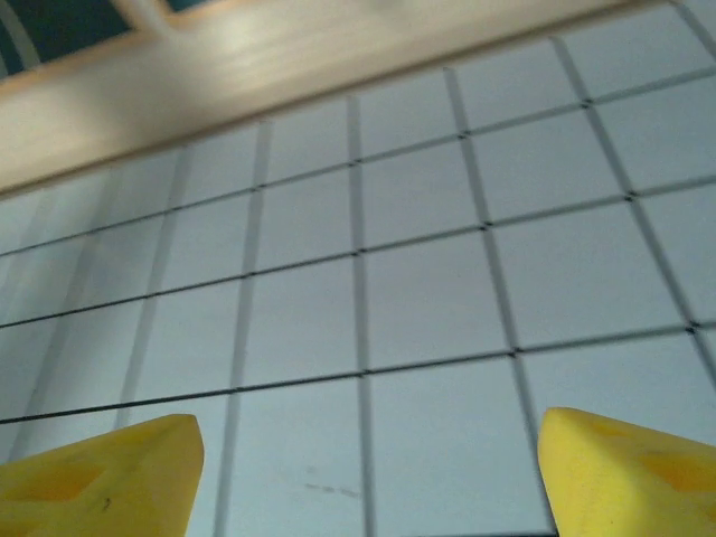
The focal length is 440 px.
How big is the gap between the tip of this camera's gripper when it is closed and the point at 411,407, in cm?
19.7

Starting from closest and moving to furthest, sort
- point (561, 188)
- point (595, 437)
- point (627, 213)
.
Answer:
point (595, 437) < point (627, 213) < point (561, 188)

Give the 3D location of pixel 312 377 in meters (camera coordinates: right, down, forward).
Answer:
(-0.032, 0.074, 0.312)

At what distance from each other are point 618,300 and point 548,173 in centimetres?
11.4

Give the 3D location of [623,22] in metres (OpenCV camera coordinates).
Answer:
(0.240, -0.225, 0.394)

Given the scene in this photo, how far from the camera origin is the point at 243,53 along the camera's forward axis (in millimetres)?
454

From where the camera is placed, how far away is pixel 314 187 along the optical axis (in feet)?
1.338

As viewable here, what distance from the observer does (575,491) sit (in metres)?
0.078

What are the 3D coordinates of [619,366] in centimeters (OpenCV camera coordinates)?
(15.3, 5.4, 25.6)

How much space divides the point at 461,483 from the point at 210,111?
0.460m

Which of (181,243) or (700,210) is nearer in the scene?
(700,210)

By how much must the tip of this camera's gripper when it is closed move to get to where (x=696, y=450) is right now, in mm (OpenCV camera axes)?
(52, -6, -23)

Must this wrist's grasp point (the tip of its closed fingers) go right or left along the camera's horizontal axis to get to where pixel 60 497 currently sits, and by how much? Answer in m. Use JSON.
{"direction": "left", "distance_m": 0.052}

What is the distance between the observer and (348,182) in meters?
0.397

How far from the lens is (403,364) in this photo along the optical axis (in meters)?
0.296

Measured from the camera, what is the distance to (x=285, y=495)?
0.276m

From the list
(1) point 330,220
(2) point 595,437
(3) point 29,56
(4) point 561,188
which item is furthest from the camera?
(3) point 29,56

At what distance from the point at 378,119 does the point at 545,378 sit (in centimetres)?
28.4

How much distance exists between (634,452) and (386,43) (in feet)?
1.508

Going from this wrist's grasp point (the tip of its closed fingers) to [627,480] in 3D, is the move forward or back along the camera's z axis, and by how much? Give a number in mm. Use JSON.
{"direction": "back", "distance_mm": 30}

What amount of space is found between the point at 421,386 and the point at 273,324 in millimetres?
126

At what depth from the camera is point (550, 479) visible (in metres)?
0.090

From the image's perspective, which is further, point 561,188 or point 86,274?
point 86,274

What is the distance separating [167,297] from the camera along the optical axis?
39.5cm

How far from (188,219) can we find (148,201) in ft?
0.237

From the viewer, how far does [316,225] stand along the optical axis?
383mm

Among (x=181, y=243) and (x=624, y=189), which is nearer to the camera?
(x=624, y=189)
